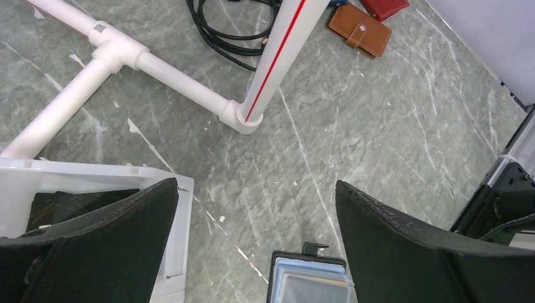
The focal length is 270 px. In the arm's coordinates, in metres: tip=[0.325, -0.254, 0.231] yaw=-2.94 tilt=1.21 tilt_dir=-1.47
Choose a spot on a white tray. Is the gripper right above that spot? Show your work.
White tray: at (95, 171)
Going straight down, the gripper lands at: (220, 217)
Offset right in the image ≈ -0.125 m
Offset up in the image ≈ 0.031 m
Image right, in the arm's axes = (cos(yaw), sin(yaw)) = (cos(-2.94), sin(-2.94)) = (-0.980, -0.200)
Image up, in the arm's axes = (-sin(yaw), cos(yaw)) = (0.200, -0.980)
Move = offset right × image right + offset up × image up = -0.125 × (-0.980, -0.200) + 0.031 × (0.200, -0.980) = (0.129, -0.005) m
Target = tip + move = (0.325, -0.254) + (0.129, -0.005) = (0.454, -0.259) m
Distance to move = √(0.129² + (-0.005)²) = 0.129 m
Lined up (within 0.02 m)? 0.129 ≥ 0.02, so no
